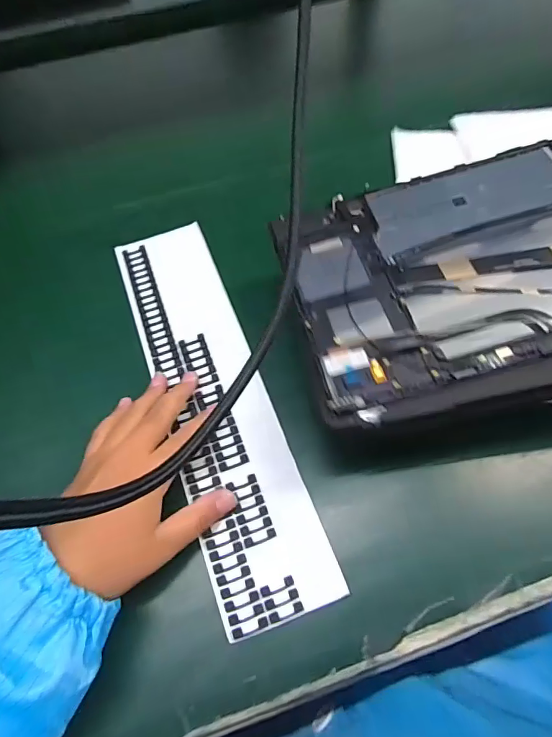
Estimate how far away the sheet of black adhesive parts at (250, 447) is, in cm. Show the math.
Opposite edges: (159, 233), (287, 623)
Physical size ≈ 28.3 cm
Apparent size = √((287 − 159)² + (623 − 233)²) = 410 px
Focal length ≈ 460 px
Depth = focal length × physical size ÷ apparent size = 460 × 28.3 ÷ 410 = 31.8 cm
